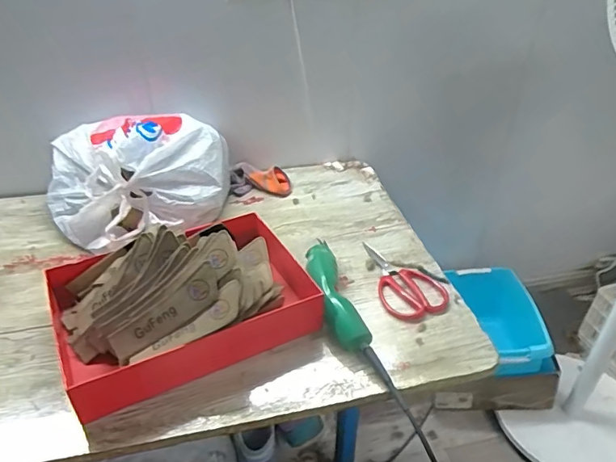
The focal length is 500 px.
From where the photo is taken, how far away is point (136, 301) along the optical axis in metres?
0.629

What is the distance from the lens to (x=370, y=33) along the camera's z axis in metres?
1.080

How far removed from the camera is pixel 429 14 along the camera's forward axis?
1.079m

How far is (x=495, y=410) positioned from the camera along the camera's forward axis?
117.3 cm

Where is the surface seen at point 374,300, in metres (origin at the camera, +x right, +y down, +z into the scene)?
(0.101, 0.105, 0.753)

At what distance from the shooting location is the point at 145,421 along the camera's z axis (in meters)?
0.582

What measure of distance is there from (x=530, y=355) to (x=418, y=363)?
0.583 m

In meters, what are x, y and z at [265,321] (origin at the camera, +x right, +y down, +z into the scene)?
(-0.055, 0.118, 0.643)

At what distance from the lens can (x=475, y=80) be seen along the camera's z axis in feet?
4.130

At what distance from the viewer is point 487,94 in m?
1.297

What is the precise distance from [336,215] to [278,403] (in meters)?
0.435

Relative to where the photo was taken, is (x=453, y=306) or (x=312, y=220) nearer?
(x=453, y=306)

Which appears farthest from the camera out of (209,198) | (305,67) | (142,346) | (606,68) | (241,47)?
(606,68)

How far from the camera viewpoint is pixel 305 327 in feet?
2.235

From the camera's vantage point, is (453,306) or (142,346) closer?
(142,346)

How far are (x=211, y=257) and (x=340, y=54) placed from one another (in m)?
0.686

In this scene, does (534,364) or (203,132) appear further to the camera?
(534,364)

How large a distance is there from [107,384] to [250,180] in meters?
0.581

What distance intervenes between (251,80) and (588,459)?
3.764 feet

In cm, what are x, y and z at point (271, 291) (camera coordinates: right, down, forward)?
(-5.0, 8.3, 67.7)

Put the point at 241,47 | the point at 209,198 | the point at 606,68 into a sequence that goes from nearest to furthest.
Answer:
the point at 209,198, the point at 241,47, the point at 606,68

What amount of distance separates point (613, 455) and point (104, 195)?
3.906 feet

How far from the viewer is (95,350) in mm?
649
